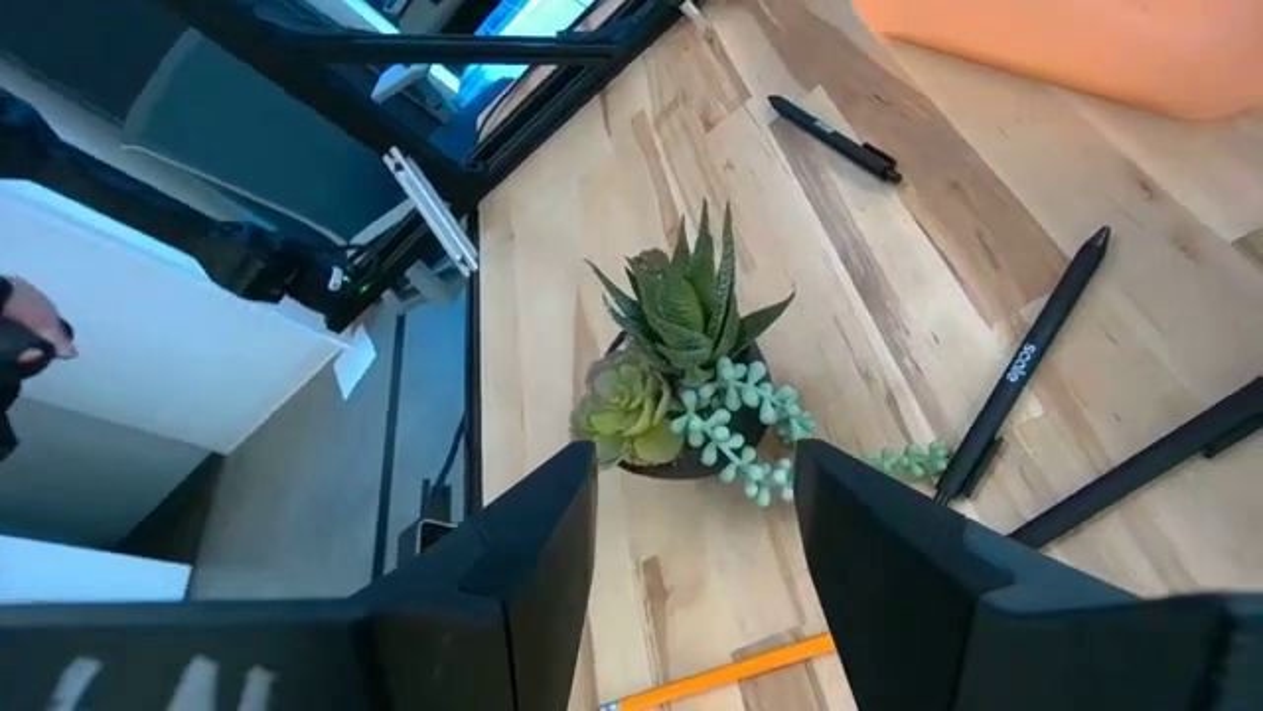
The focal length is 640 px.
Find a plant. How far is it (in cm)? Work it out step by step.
Position in the image: (681, 322)
Endpoints: (627, 336), (734, 258)
Apparent size = √((734 − 627)² + (336 − 258)²) = 132 px
Real size ≈ 6.2 cm
Distance from the camera = focal length × real size / apparent size = 640 × 6.2 / 132 = 30.1 cm
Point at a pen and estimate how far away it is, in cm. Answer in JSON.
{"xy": [865, 155], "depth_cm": 37.6}
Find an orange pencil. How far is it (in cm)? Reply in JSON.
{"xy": [810, 648], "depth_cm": 28.6}
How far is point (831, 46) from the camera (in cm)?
44.8
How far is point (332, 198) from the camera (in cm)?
154.9
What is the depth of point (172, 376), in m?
2.99
